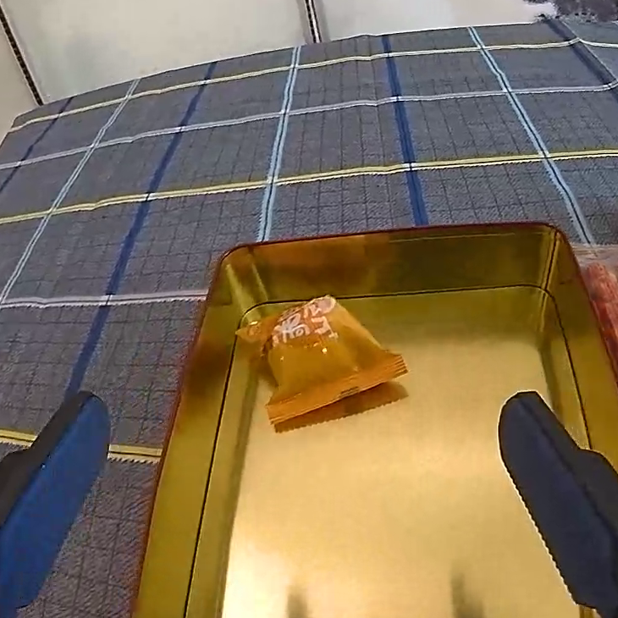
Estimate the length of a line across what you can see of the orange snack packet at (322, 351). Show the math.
Real size ≈ 4.8 cm
Endpoints: (303, 303), (340, 398)
Size in the image = √((340 - 303)² + (398 - 303)²) = 102 px
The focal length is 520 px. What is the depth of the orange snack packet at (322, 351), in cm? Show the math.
Distance from the camera = focal length × real size / size in the image = 520 × 4.8 / 102 = 24.5 cm
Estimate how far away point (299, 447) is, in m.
0.234
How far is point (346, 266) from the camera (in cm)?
27.3
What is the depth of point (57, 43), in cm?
74.6
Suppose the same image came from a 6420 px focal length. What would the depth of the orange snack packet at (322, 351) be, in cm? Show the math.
Distance from the camera = focal length × real size / size in the image = 6420 × 4.8 / 102 = 302.1 cm
